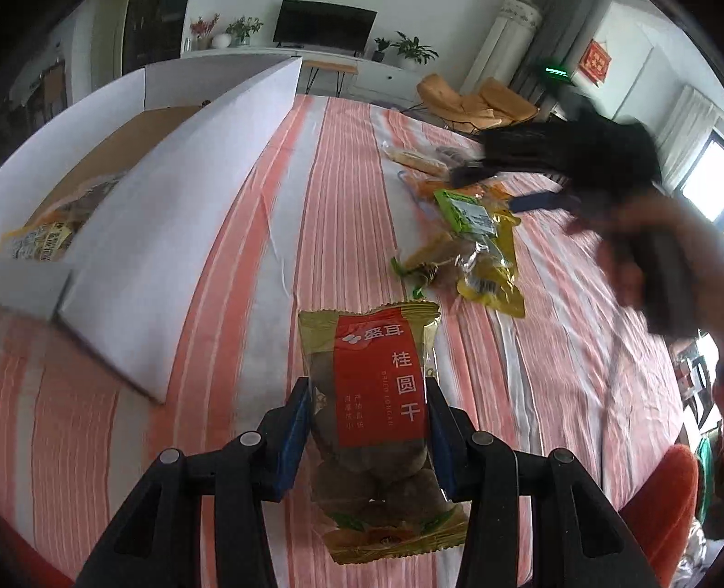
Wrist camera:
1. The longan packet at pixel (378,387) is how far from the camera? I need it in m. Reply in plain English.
From where the picture was taken, the longan packet at pixel (378,387) is about 0.095m away.
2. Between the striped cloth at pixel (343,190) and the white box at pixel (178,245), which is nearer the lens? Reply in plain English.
Of the white box at pixel (178,245) and the striped cloth at pixel (343,190), the lower depth value goes to the white box.
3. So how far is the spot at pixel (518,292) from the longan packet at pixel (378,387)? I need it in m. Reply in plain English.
The vector from the spot at pixel (518,292) to the longan packet at pixel (378,387) has a length of 0.180m.
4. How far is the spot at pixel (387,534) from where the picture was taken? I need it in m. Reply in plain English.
The spot at pixel (387,534) lies at roughly 0.072m from the camera.
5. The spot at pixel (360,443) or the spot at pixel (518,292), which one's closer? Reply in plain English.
Looking at the spot at pixel (518,292) and the spot at pixel (360,443), the camera sits closer to the spot at pixel (360,443).
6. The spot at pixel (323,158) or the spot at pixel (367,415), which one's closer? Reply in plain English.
Of the spot at pixel (367,415) and the spot at pixel (323,158), the one in front from the camera's view is the spot at pixel (367,415).
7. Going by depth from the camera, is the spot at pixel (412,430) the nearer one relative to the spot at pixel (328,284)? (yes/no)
yes
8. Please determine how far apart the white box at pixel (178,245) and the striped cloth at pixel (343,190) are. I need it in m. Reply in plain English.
The striped cloth at pixel (343,190) lies at a distance from the white box at pixel (178,245) of about 0.175m.
